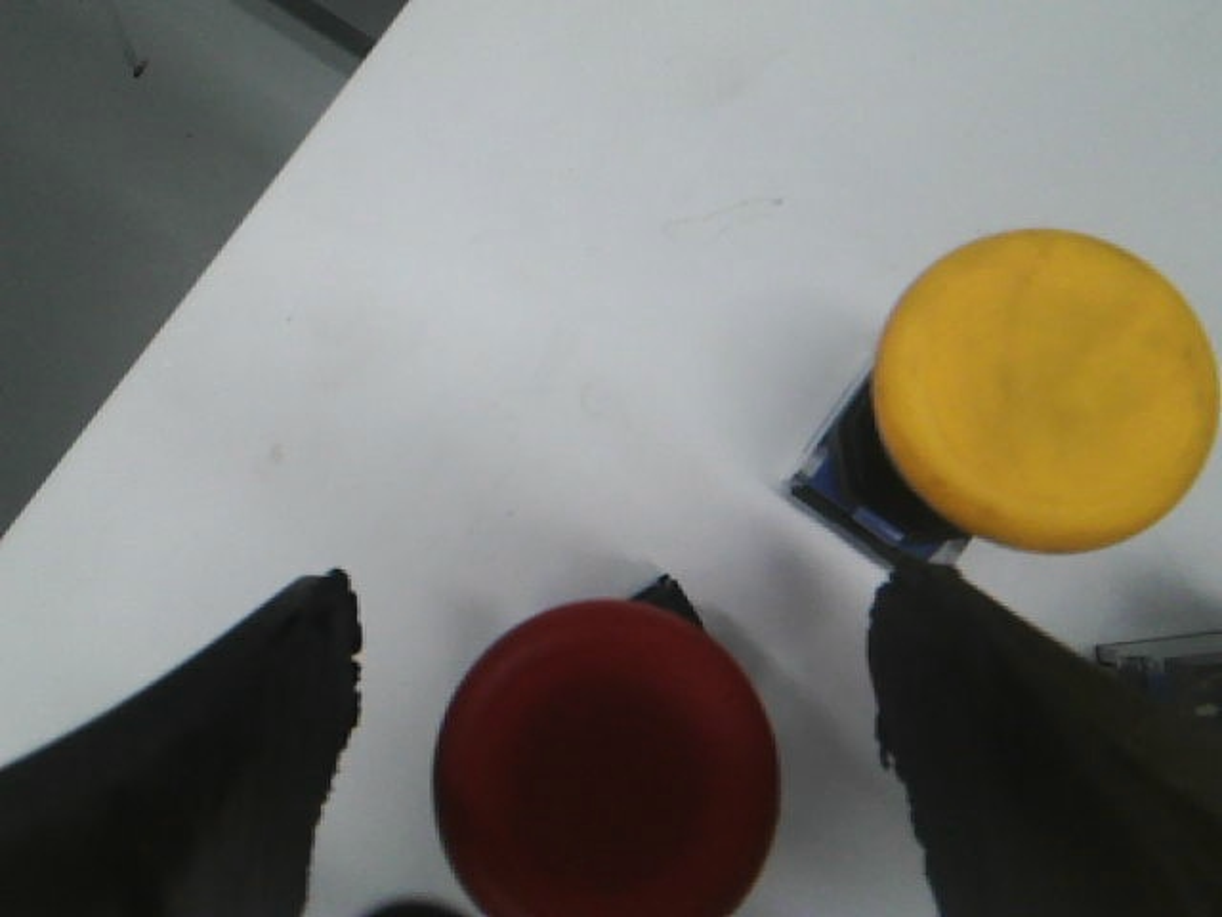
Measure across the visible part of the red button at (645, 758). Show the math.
Actual span ≈ 3.8 cm
Edges: (438, 758), (776, 758)
Span in the image = 776 - 438 = 338 px
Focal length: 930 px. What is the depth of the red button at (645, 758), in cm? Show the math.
Distance from the camera = focal length * actual span / span in the image = 930 * 3.8 / 338 = 10.5 cm
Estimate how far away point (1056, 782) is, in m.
0.080
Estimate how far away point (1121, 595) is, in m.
0.177
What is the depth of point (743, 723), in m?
0.104
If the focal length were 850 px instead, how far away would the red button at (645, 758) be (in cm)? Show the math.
Distance from the camera = focal length * actual span / span in the image = 850 * 3.8 / 338 = 9.6 cm
